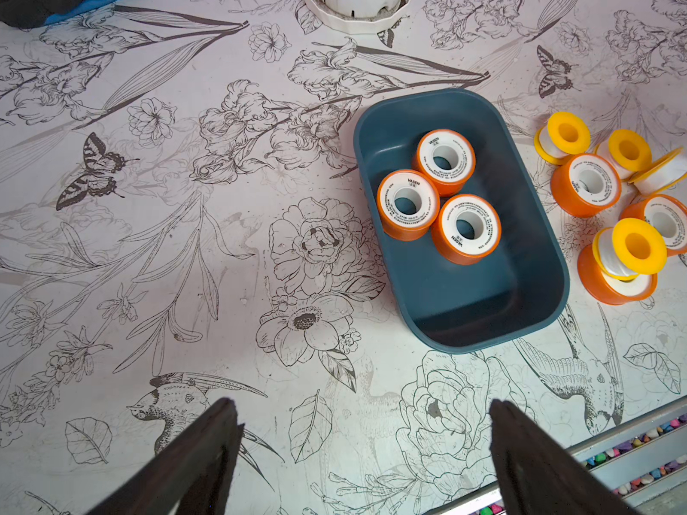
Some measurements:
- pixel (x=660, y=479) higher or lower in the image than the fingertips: Lower.
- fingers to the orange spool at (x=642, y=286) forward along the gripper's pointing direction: 20 cm.
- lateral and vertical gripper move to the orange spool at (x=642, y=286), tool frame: 30 cm right / 9 cm down.
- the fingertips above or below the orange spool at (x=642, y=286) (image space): Below.
